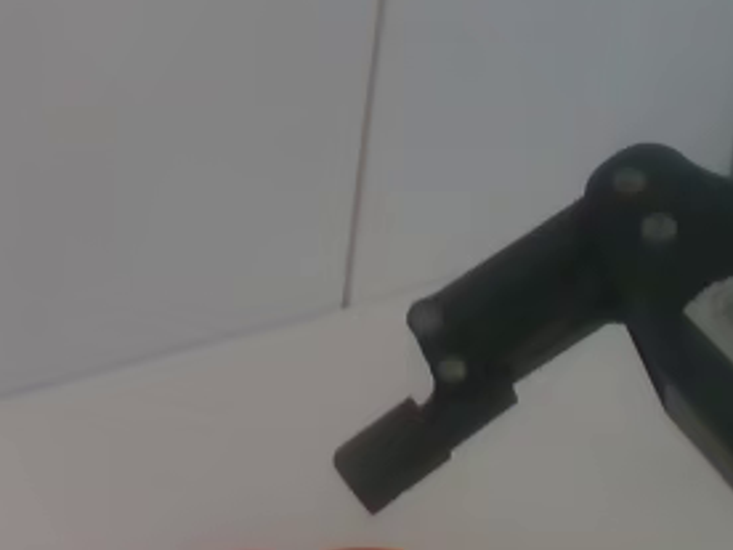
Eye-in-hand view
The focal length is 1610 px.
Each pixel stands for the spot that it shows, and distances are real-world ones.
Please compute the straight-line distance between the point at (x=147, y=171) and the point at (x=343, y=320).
~14.7 centimeters
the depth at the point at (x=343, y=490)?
~52.4 centimeters
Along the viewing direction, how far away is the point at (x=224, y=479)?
~52.1 centimeters
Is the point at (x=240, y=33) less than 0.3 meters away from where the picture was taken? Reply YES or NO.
NO
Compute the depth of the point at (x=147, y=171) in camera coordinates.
~58.3 centimeters
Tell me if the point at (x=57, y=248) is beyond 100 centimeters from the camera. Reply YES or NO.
NO
